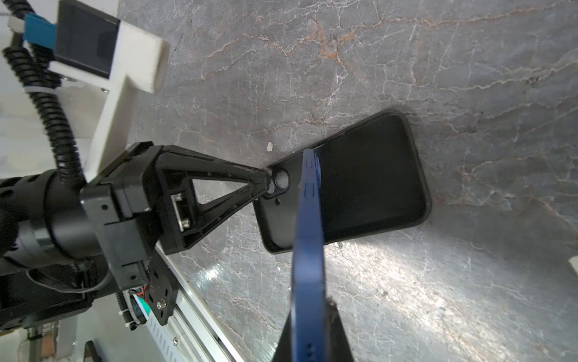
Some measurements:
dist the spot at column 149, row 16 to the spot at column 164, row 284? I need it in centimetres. Best guess: 38 cm.
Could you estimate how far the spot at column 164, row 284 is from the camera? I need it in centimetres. The spot at column 164, row 284 sits about 35 cm away.
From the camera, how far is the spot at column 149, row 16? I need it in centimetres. That's 40 cm.
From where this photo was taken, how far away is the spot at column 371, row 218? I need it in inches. Estimated at 7 in.
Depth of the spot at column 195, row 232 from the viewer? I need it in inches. It's 7 in away.
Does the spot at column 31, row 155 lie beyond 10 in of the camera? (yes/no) yes
